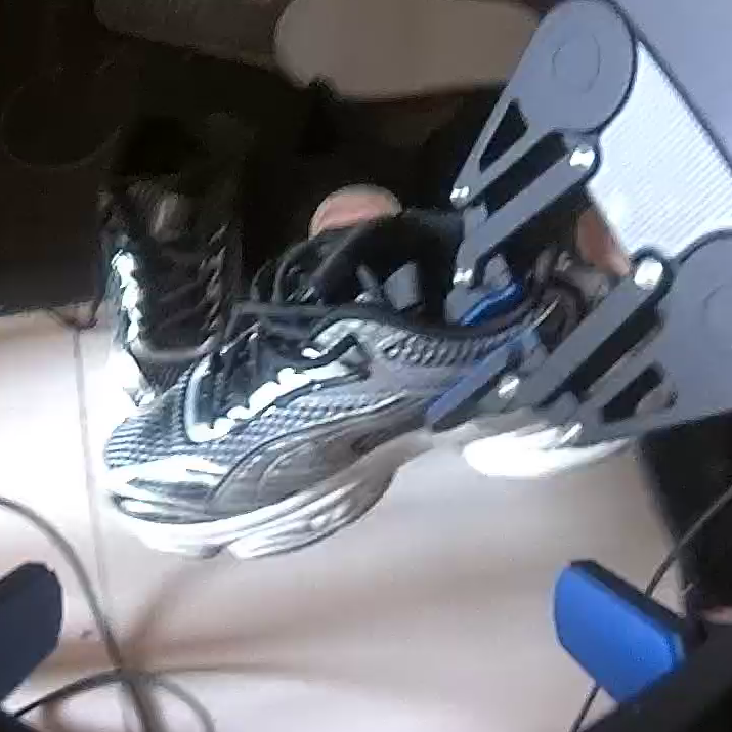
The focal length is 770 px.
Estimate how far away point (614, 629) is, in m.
0.114
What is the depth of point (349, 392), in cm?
26.9
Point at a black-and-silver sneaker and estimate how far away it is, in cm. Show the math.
Pixel: (290, 428)
Endpoints: (250, 299), (402, 464)
Size in the image = √((402 − 250)² + (464 − 299)²) = 224 px
Physical size ≈ 8.8 cm
Depth = focal length × physical size ÷ size in the image = 770 × 8.8 ÷ 224 = 30.3 cm
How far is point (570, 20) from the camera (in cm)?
19.7
